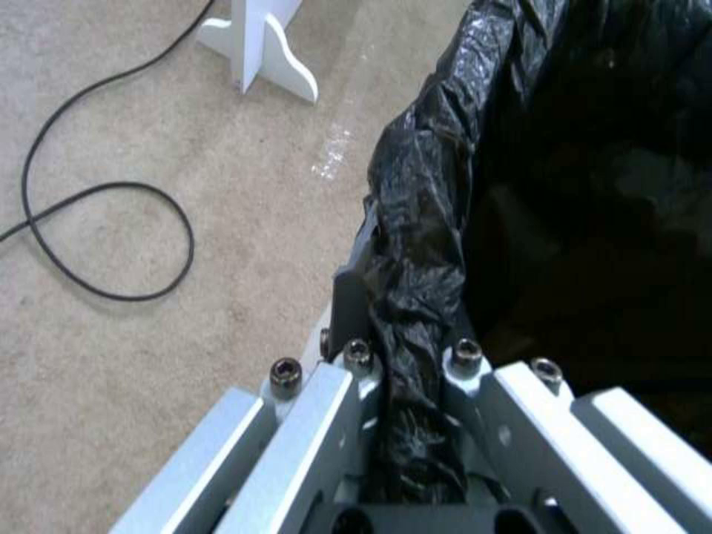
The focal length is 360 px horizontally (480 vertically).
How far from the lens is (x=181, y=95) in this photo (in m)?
0.752

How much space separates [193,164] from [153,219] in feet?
0.388

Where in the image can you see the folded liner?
(422, 222)

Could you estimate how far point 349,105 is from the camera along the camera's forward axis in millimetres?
891

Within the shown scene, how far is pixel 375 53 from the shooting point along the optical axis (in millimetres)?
1021

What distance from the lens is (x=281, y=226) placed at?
0.686 meters

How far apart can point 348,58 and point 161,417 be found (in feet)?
2.585

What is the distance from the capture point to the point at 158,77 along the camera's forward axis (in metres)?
0.752

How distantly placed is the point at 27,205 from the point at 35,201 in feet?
0.036

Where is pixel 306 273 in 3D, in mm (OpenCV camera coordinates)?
(-89, 10, 659)

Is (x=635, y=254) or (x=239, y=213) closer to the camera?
(x=635, y=254)

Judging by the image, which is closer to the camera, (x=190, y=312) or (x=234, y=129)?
(x=190, y=312)

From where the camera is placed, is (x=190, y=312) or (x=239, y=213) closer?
(x=190, y=312)

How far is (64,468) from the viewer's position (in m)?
0.437

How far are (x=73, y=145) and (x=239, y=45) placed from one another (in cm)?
32.2

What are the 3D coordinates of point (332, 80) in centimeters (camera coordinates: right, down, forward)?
(-5.8, -35.0, 91.1)

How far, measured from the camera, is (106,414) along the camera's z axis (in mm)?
472

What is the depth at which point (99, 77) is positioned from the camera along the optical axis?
0.705 m
